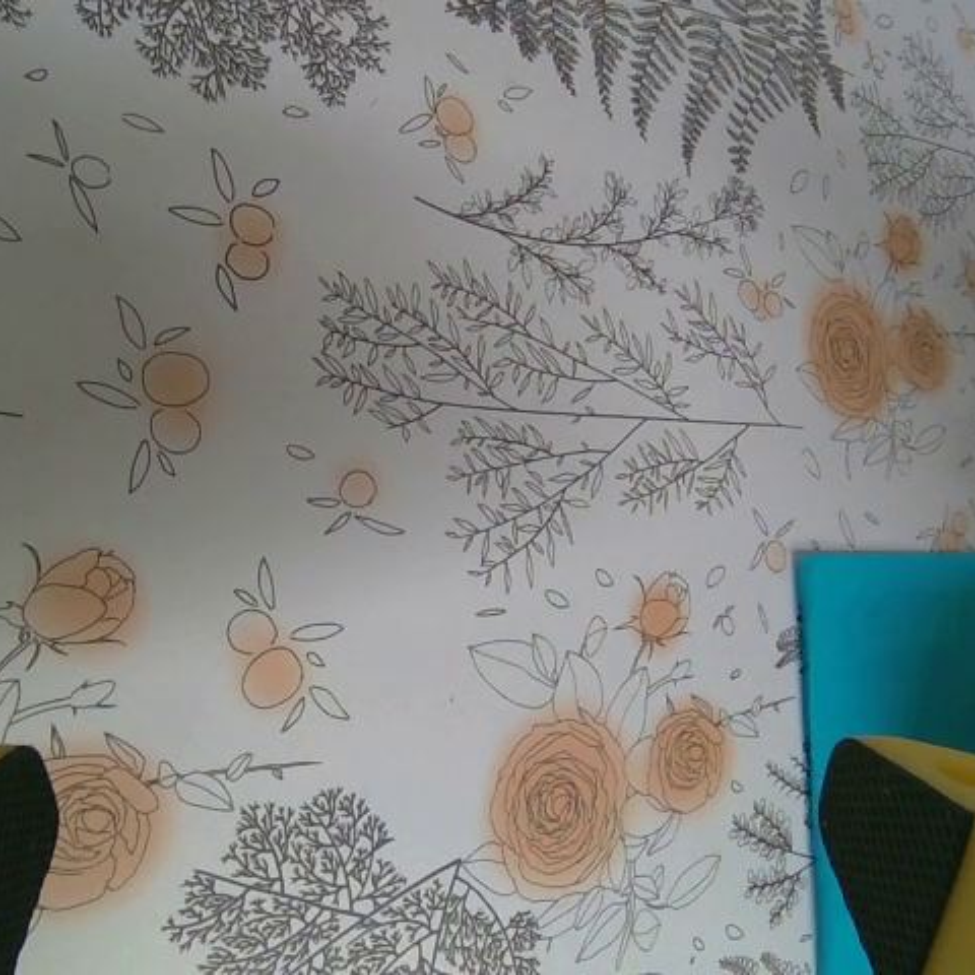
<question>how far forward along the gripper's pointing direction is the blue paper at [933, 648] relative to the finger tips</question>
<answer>about 140mm</answer>
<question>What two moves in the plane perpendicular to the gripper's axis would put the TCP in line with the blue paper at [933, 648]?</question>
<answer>right 167mm; down 88mm</answer>
